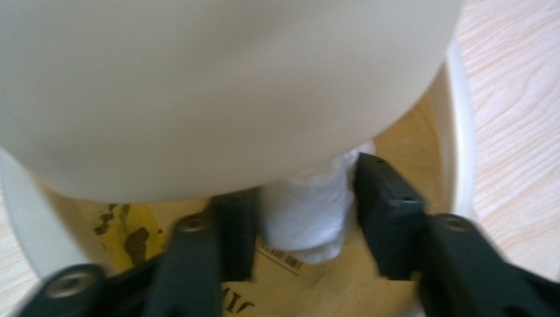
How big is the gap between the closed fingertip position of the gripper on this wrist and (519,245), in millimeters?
215

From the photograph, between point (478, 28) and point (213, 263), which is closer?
point (213, 263)

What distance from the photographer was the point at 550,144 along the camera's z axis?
0.862 ft

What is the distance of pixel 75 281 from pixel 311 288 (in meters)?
0.173

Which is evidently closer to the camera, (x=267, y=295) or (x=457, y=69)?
(x=457, y=69)

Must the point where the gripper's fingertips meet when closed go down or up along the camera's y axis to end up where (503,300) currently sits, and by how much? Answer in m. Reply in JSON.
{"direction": "down", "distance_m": 0.016}

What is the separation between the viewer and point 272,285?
7.97 inches

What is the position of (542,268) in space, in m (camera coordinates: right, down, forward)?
(0.196, 0.082, 0.213)

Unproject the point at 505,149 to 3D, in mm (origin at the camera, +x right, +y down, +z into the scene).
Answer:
(205, -8, 259)

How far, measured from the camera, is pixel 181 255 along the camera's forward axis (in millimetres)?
60

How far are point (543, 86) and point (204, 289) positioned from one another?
1.273 feet

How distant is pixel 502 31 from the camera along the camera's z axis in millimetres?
333

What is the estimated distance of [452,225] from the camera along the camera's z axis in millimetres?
67

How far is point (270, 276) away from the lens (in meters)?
0.205

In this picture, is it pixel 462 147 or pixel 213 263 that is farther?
pixel 462 147

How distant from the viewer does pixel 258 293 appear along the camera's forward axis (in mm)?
200

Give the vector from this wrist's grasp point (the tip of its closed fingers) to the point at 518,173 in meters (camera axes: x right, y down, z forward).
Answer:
(0.199, 0.006, 0.135)

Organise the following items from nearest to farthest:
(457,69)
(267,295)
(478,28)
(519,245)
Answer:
(457,69) < (267,295) < (519,245) < (478,28)

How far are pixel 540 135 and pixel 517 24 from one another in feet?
0.524

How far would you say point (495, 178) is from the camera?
0.806 ft

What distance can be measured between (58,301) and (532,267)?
0.942ft

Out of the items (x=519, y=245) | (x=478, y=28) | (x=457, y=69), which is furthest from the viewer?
(x=478, y=28)

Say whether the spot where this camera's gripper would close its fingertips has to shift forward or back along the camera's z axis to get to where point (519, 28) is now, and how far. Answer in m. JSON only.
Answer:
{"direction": "forward", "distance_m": 0.222}

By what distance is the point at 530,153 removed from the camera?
0.257 meters

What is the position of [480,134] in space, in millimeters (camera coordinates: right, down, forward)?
(187, -23, 266)

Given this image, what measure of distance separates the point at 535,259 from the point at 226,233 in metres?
0.257

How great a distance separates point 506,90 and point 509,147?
71 mm
